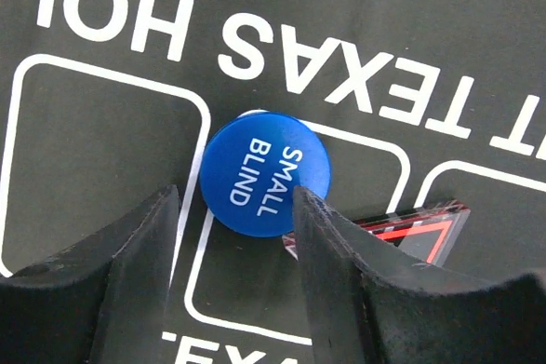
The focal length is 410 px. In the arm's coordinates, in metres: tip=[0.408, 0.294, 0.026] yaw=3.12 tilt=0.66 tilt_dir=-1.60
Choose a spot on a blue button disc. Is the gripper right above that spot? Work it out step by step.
Blue button disc: pixel (264, 155)
Spot straight below the gripper: (233, 212)
Gap right in the picture ≈ 0.012 m
Gap up in the picture ≈ 0.022 m
Picture right, in the arm's axes = (cos(yaw), sin(yaw)) = (cos(3.12), sin(3.12)) = (-1.000, 0.022)
Picture up, in the arm's axes = (-sin(yaw), cos(yaw)) = (-0.022, -1.000)
Move = gap right * picture right + gap up * picture up = 0.012 * (-1.000, 0.022) + 0.022 * (-0.022, -1.000) = (-0.012, -0.022) m
Target = tip + move = (0.408, 0.294) + (-0.012, -0.022) = (0.396, 0.272) m
Length of the move = sqrt((-0.012)^2 + (-0.022)^2) = 0.025 m
Lined up (within 0.02 m)? 0.025 >= 0.02, so no
